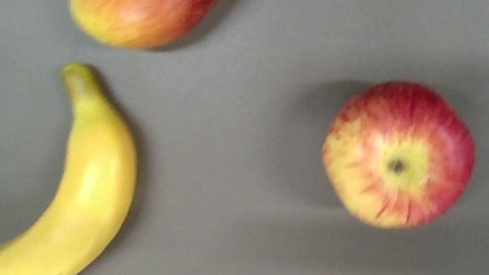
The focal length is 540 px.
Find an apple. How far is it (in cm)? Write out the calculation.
Position in the image: (399, 150)
Endpoints: (353, 97), (441, 213)
Size in the image = sqrt((441 - 353)^2 + (213 - 97)^2) = 146 px
Real size ≈ 7.2 cm
Depth = focal length * real size / size in the image = 540 * 7.2 / 146 = 26.6 cm
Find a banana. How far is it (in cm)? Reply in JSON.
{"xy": [22, 268], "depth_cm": 30.3}
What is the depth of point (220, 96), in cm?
31.3
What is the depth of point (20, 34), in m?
0.307
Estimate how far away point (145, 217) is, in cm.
33.2
